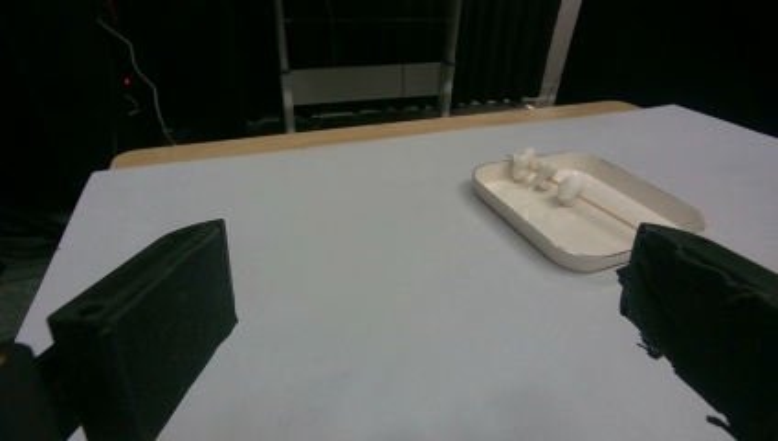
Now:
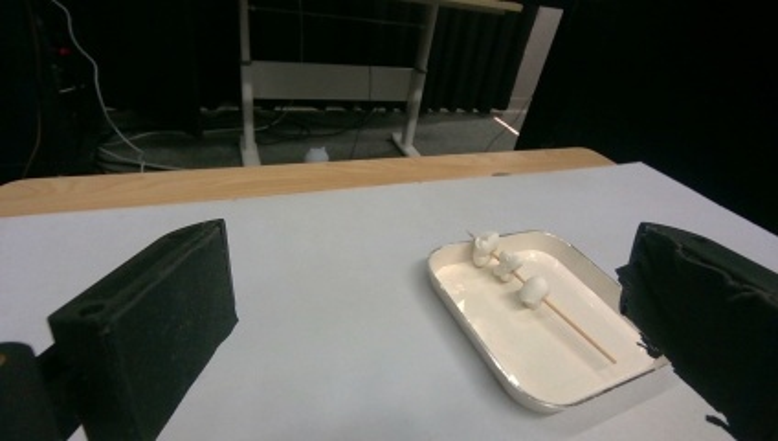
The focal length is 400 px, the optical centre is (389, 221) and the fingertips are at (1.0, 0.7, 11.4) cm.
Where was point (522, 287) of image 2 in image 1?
[558, 189]
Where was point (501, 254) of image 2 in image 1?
[538, 165]
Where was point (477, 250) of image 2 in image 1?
[516, 165]
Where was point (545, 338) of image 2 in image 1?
[583, 224]
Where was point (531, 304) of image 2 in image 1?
[567, 200]
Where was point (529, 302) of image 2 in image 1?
[565, 198]
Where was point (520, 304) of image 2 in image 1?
[558, 204]
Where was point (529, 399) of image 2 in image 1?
[573, 261]
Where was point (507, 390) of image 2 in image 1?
[554, 260]
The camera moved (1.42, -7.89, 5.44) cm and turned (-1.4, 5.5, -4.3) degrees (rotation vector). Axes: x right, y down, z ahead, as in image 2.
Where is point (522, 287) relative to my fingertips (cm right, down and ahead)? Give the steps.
In image 1: (558, 189)
Lens distortion: small
With the camera's turn undone = (558, 189) rotated by (1.4, -5.5, 4.3) degrees = (517, 191)
Shift in y = 191 - 287 = -96 px
Pixels from centre = 191 - 221 = -30 px
Depth = (focal length * move down - pixels from centre * move ahead) / shift = (400 * (-7.89) - (-30) * 5.44) / (-96) = (-3156 - (-163.2)) / (-96) = -2992.8 / (-96) = 31.2 cm
Right of the camera = (x - centre x) * depth / focal length = (522 - 389) * 31.2 / 400 = 10.4 cm
Down from the camera = (y - centre y) * depth / focal length = (287 - 221) * 31.2 / 400 = 5.1 cm
Offset = (right, down, depth) - fingertips = (10.4, 5.1, 31.2) - (1.0, 0.7, 11.4) = (9.4, 4.4, 19.8) cm
Between the fingers? no
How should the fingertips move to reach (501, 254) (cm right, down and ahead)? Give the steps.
In image 1: (538, 165)
Lens distortion: small
With the camera's turn undone = (538, 165) rotated by (1.4, -5.5, 4.3) degrees = (500, 167)
Shift in y = 167 - 254 = -87 px
Pixels from centre = 167 - 221 = -54 px
Depth = (focal length * move down - pixels from centre * move ahead) / shift = (400 * (-7.89) - (-54) * 5.44) / (-87) = (-3156 - (-293.76)) / (-87) = -2862.24 / (-87) = 32.9 cm
Right of the camera = (x - centre x) * depth / focal length = (501 - 389) * 32.9 / 400 = 9.2 cm
Down from the camera = (y - centre y) * depth / focal length = (254 - 221) * 32.9 / 400 = 2.7 cm
Offset = (right, down, depth) - fingertips = (9.2, 2.7, 32.9) - (1.0, 0.7, 11.4) = (8.2, 2.0, 21.5) cm
Between the fingers? no
